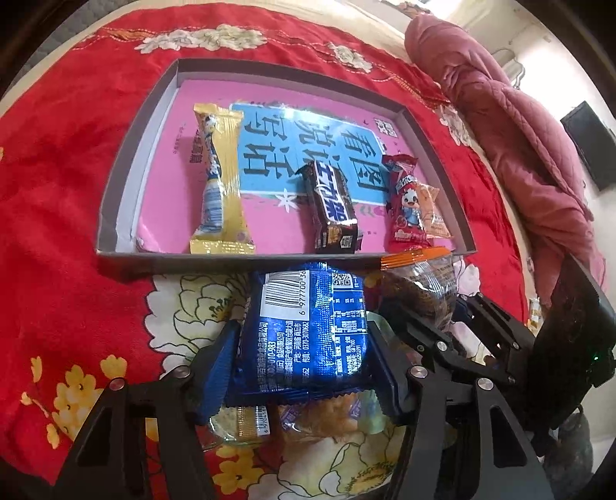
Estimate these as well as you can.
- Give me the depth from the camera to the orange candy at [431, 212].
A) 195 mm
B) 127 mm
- A) 195 mm
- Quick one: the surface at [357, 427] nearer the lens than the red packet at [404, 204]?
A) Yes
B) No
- A) Yes
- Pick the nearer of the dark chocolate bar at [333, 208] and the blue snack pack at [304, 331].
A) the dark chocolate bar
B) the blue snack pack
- B) the blue snack pack
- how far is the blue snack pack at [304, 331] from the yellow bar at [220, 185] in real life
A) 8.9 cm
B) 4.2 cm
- A) 8.9 cm
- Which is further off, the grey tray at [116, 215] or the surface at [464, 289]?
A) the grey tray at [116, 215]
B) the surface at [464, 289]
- B) the surface at [464, 289]
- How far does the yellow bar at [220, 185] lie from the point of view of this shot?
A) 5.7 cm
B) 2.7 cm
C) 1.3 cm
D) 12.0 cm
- D) 12.0 cm
